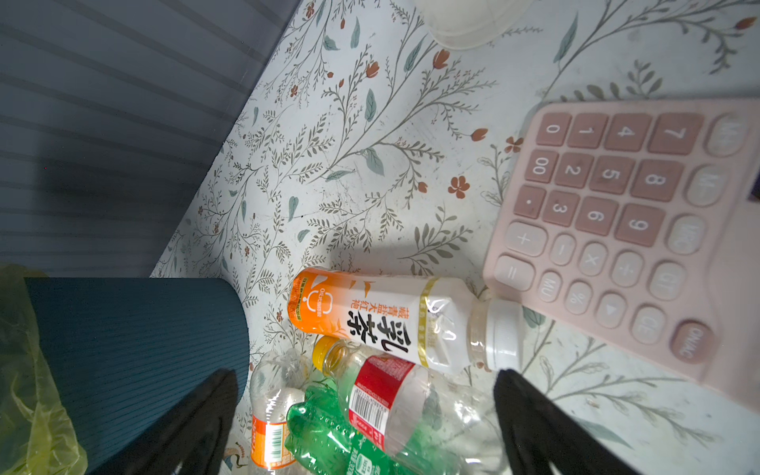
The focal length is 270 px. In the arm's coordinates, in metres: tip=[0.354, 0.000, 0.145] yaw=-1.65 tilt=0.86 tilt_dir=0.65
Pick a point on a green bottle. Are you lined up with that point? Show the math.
Green bottle: pixel (325, 444)
Going straight down, the gripper lands at: (452, 334)
Offset right in the picture ≈ -0.122 m
Offset up in the picture ≈ -0.104 m
Picture right, in the arm's axes = (cos(yaw), sin(yaw)) = (cos(-1.65), sin(-1.65)) = (-0.079, -0.997)
Picture up, in the arm's axes = (-sin(yaw), cos(yaw)) = (0.997, -0.079)
Move = offset right · picture right + offset up · picture up = -0.122 · (-0.079, -0.997) + (-0.104) · (0.997, -0.079) = (-0.094, 0.130) m
Target = tip + move = (0.354, 0.000) + (-0.094, 0.130) = (0.260, 0.130) m
Distance to move = √((-0.094)² + 0.130²) = 0.160 m
Lined up (within 0.02 m)? 0.160 ≥ 0.02, so no
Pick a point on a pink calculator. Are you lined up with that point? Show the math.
Pink calculator: pixel (624, 248)
Going straight down, the gripper lands at: (452, 334)
Offset right in the picture ≈ 0.085 m
Offset up in the picture ≈ 0.047 m
Picture right, in the arm's axes = (cos(yaw), sin(yaw)) = (cos(-1.65), sin(-1.65)) = (-0.079, -0.997)
Picture up, in the arm's axes = (-sin(yaw), cos(yaw)) = (0.997, -0.079)
Move = offset right · picture right + offset up · picture up = 0.085 · (-0.079, -0.997) + 0.047 · (0.997, -0.079) = (0.040, -0.088) m
Target = tip + move = (0.354, 0.000) + (0.040, -0.088) = (0.394, -0.088) m
Distance to move = √(0.040² + (-0.088)²) = 0.097 m
Lined up (within 0.02 m)? 0.097 ≥ 0.02, so no
